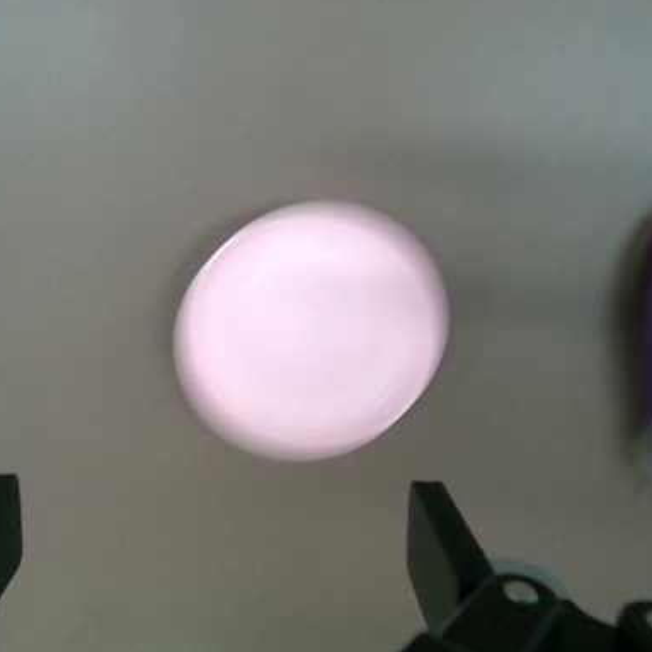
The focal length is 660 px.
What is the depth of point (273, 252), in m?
0.500
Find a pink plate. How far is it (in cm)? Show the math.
Position in the image: (314, 320)
Edges: (214, 428), (409, 233)
Size in pixels = sqrt((409 - 214)**2 + (428 - 233)**2) = 276 px
Real size ~ 21.7 cm
Distance = focal length * real size / size in pixels = 660 * 21.7 / 276 = 51.9 cm
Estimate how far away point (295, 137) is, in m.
0.490
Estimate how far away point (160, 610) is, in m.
0.588
